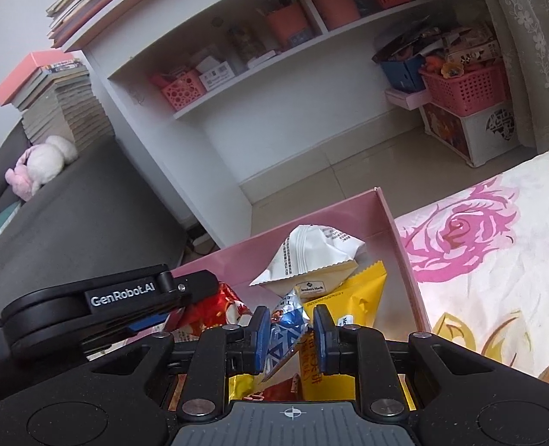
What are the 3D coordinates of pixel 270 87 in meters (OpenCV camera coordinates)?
(-0.016, -0.445, 0.999)

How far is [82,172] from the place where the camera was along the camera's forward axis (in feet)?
2.50

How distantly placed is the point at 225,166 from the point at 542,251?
104.1cm

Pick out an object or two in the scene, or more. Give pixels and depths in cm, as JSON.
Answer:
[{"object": "white packet", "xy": [311, 261], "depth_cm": 21.5}, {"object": "floral cloth", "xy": [509, 265], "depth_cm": 17.8}, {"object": "yellow packet", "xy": [354, 304], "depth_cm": 17.4}, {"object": "blue-and-white packet", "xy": [285, 336], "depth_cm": 11.6}]

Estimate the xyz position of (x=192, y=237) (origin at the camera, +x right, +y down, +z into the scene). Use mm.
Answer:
(-308, 52, 1181)

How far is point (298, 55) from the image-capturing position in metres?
0.94

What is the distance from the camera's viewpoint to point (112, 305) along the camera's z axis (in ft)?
0.39

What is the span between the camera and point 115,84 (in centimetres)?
61.0

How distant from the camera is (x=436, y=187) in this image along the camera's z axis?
2.560 feet

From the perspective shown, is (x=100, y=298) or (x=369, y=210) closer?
(x=100, y=298)

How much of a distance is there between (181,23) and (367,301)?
0.62 metres

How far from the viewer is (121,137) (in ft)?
3.30

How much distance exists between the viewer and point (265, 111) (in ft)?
3.43

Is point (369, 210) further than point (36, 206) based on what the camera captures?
No

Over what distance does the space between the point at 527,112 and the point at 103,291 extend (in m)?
0.81

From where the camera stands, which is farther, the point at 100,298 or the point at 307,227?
the point at 307,227

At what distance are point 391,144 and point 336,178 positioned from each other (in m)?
0.24

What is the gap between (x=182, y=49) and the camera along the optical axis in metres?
0.89
